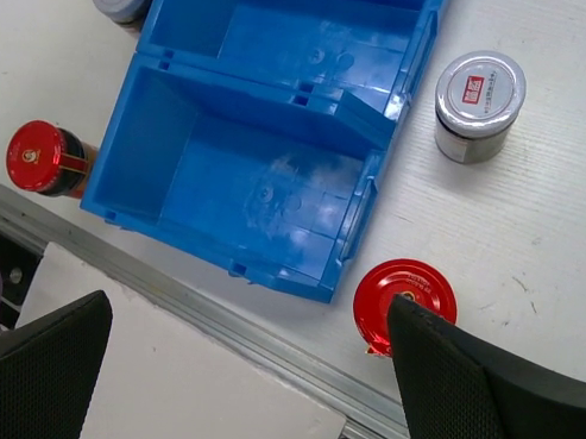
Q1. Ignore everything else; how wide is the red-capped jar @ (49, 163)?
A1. ~7.6 cm

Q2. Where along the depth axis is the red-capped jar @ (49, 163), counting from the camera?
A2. ~41.4 cm

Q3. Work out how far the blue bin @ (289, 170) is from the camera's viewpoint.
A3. ~47.8 cm

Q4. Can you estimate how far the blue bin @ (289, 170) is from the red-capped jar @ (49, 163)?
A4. ~22.7 cm

